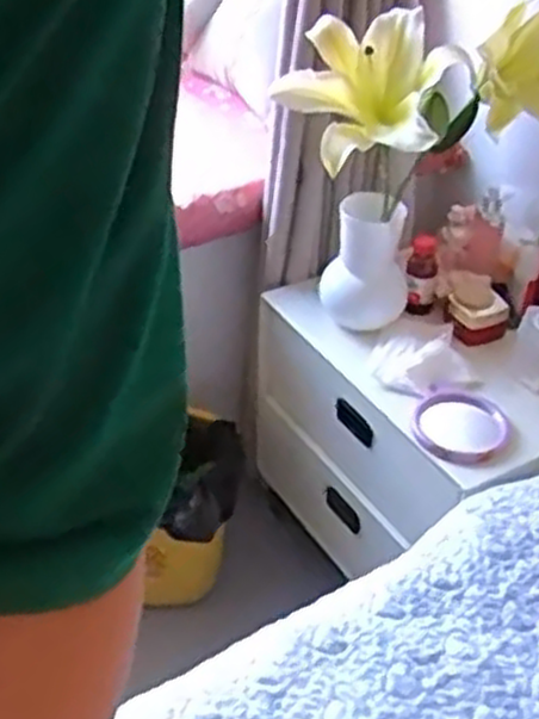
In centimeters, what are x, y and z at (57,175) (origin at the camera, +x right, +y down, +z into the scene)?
(-5.0, -4.4, 22.1)

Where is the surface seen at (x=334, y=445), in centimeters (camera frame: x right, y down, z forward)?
(8.6, 11.3, 122.6)

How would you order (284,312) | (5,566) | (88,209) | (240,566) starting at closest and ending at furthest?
(88,209)
(5,566)
(284,312)
(240,566)

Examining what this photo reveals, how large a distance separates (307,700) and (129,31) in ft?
2.190

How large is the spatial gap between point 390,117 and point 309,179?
0.318m

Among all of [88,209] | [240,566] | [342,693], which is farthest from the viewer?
[240,566]

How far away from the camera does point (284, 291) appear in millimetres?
1253

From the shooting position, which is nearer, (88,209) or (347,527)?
(88,209)

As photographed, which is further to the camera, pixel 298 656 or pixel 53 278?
pixel 298 656

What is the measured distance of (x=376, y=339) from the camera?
46.77 inches

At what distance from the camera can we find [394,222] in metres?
1.110

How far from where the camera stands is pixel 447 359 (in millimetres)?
1128

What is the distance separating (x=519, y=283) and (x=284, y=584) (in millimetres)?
553

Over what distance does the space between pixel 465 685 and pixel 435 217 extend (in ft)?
2.730

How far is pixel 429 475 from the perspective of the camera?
1048 millimetres

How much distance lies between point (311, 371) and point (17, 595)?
93.7 centimetres

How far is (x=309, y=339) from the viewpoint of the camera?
1.201 m

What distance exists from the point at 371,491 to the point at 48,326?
975 mm

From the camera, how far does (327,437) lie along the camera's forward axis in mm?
1236

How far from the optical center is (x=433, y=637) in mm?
808

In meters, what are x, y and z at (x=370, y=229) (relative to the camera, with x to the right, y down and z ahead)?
(0.122, -0.157, 1.115)

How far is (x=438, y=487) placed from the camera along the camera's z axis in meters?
1.038

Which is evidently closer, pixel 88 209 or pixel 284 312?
pixel 88 209
